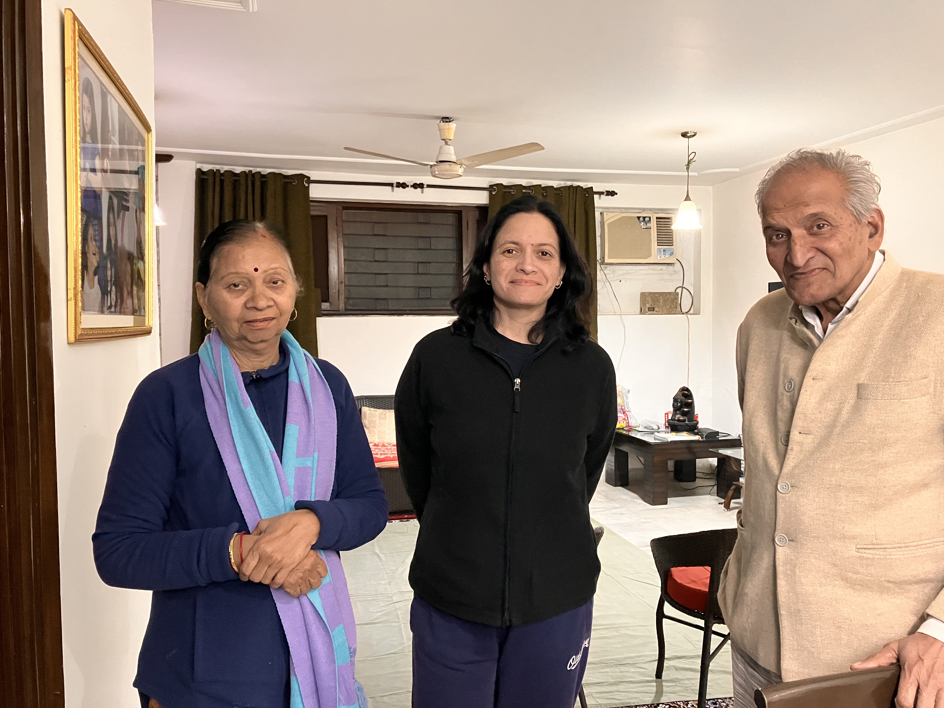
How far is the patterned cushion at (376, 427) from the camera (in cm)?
572.3
